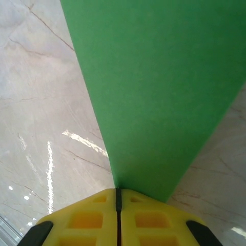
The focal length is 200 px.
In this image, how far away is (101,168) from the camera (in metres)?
0.095

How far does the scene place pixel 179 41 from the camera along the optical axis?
2.08 inches

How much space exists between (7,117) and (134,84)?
96 millimetres

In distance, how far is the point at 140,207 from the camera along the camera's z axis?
7.2cm

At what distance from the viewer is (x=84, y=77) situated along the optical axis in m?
0.077

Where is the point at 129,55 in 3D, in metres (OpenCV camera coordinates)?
(0.002, -0.021, 0.063)

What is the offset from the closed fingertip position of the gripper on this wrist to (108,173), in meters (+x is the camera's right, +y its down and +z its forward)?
(-0.005, -0.012, 0.001)

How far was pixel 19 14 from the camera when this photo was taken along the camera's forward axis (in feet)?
0.270

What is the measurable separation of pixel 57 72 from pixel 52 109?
0.066 feet

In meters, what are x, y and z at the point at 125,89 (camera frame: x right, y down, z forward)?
(0.001, -0.011, 0.068)

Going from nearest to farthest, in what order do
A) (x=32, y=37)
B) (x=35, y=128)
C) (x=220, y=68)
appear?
1. (x=220, y=68)
2. (x=32, y=37)
3. (x=35, y=128)

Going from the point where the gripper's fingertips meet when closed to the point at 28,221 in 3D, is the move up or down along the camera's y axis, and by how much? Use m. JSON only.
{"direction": "down", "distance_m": 0.056}

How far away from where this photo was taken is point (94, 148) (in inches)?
3.60

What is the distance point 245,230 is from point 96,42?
3.17 inches

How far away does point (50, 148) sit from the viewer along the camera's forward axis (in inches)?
4.37

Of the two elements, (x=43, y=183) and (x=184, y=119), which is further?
(x=43, y=183)

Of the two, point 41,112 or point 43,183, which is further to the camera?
point 43,183

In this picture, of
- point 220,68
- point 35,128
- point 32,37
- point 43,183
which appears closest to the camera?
point 220,68

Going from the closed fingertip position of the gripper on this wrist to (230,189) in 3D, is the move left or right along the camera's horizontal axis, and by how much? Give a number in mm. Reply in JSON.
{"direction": "right", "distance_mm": 36}

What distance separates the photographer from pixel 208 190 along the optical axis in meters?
0.069

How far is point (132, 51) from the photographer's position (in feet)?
0.201

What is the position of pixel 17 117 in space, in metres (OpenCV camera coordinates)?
(-0.063, -0.003, 0.117)

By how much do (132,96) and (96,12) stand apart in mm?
29

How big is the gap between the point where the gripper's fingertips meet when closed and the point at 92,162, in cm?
2.1

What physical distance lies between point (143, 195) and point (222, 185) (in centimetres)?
3.0

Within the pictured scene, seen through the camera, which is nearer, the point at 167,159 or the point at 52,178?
the point at 167,159

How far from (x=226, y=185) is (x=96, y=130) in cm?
5.2
